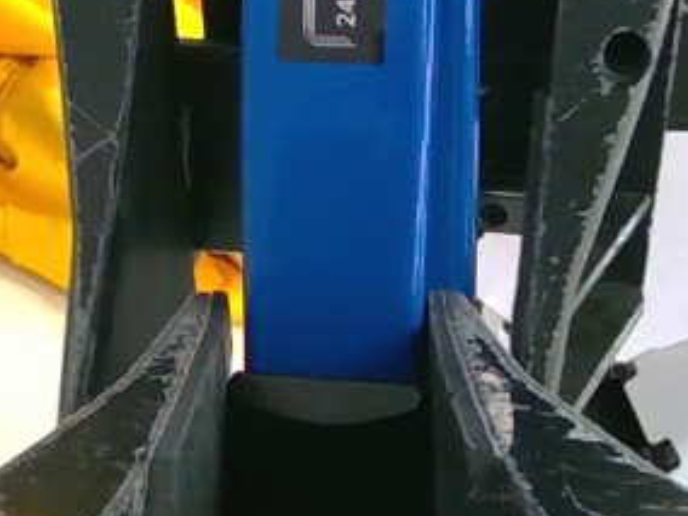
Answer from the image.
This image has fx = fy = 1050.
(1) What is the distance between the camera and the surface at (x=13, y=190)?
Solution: About 475 mm.
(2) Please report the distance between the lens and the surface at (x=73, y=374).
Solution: I'd say 171 mm.
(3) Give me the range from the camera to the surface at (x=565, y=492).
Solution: The camera is 80 mm from the surface at (x=565, y=492).
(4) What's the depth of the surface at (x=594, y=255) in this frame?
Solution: Roughly 184 mm.
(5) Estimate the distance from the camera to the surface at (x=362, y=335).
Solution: The depth is 133 mm.
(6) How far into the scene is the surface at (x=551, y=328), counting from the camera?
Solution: Close to 163 mm.
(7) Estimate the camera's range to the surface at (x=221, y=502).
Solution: The depth is 125 mm.
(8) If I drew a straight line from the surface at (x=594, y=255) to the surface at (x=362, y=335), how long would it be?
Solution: About 67 mm apart.
